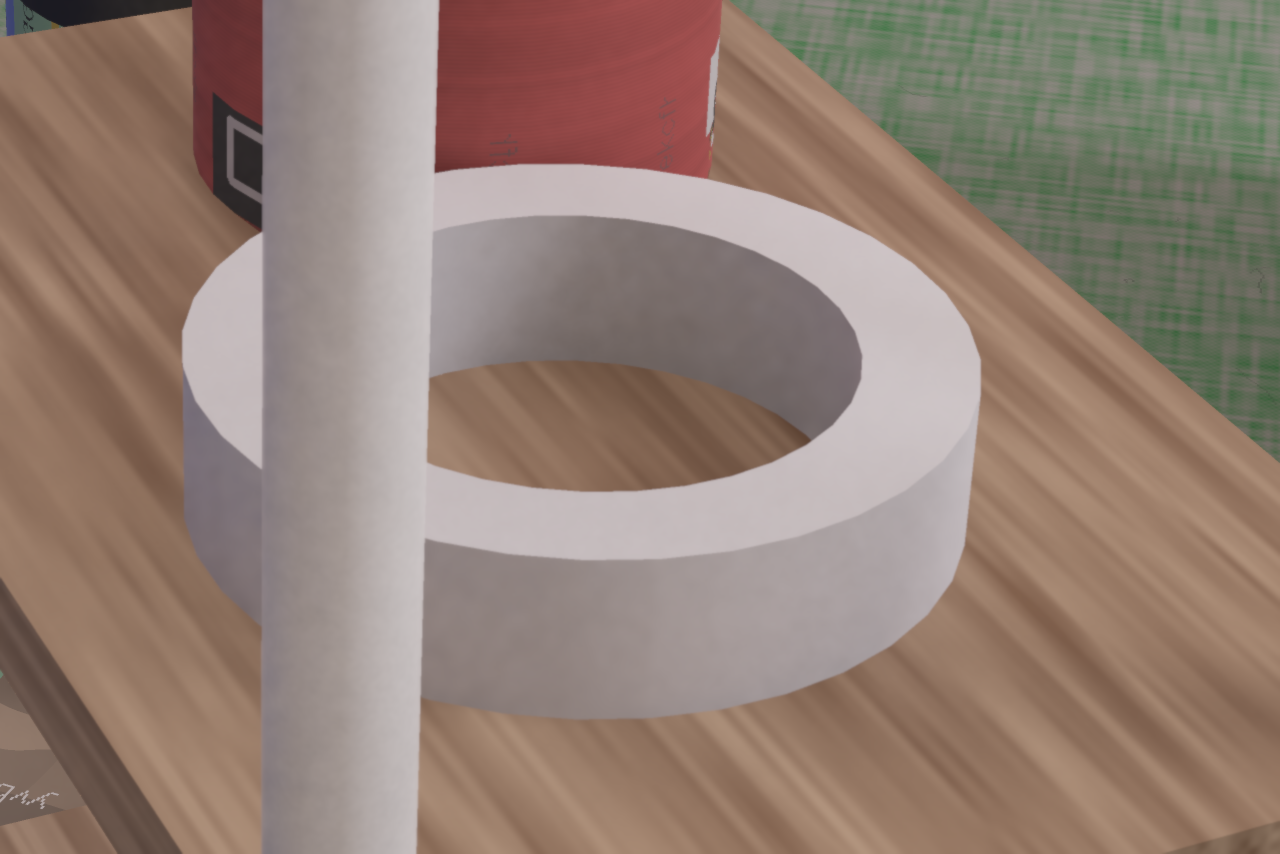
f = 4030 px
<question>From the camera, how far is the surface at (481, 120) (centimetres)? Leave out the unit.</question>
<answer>58.7</answer>
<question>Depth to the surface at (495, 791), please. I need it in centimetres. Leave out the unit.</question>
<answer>49.7</answer>
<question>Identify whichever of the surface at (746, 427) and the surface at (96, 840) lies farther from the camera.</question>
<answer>surface at (96, 840)</answer>
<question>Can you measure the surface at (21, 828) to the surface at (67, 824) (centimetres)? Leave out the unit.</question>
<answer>0.9</answer>
